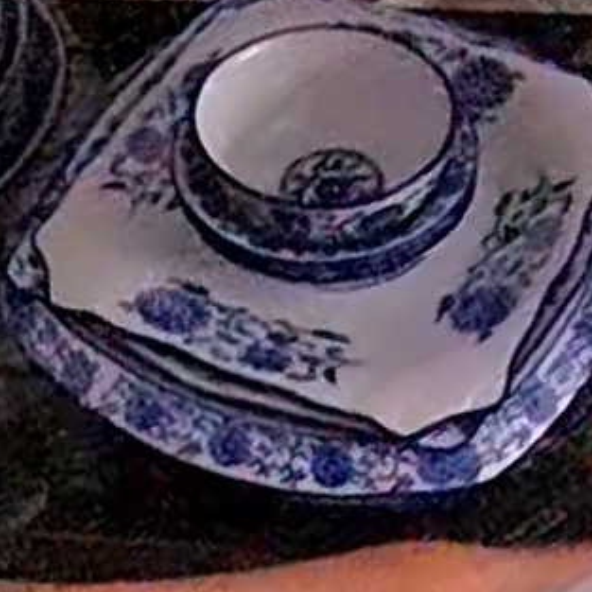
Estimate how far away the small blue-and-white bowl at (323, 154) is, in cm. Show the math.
Edges: (173, 154), (477, 156)
Actual size: about 11.7 cm
Size in the image = sqrt((477 - 173)^2 + (156 - 154)^2) = 304 px
Focal length: about 1310 px
Depth = focal length * actual size / size in the image = 1310 * 11.7 / 304 = 50.4 cm
